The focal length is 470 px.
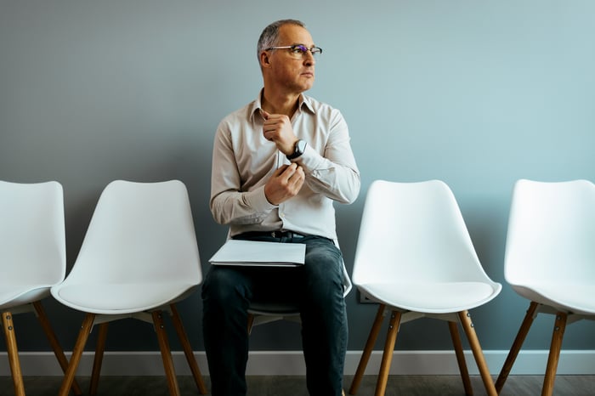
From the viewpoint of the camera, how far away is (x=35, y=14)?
211 cm

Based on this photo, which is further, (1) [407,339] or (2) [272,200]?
(1) [407,339]

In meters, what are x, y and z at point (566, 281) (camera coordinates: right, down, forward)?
(1.04, 0.32, 1.83)

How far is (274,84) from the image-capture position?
1700 millimetres

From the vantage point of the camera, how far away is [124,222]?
75.9 inches

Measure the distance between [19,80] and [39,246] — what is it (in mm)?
798

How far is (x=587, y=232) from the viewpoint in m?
1.90

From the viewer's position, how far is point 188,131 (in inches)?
83.7

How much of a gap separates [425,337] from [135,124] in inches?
64.0

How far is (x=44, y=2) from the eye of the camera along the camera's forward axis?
2.11m

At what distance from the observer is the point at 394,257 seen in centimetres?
184

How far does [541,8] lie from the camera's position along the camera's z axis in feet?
6.86

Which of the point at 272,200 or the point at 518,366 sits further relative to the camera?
the point at 518,366

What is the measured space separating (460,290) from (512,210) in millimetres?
520

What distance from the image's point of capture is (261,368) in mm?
2086

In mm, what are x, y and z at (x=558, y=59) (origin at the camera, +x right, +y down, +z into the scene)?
(1164, -617, 2104)

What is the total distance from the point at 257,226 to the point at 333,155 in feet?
1.19

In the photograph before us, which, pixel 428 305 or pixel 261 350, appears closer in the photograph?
pixel 428 305

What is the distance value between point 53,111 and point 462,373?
6.87ft

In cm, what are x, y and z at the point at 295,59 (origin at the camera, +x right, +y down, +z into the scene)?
(-1, -48, 162)

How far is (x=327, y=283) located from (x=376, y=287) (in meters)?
0.35
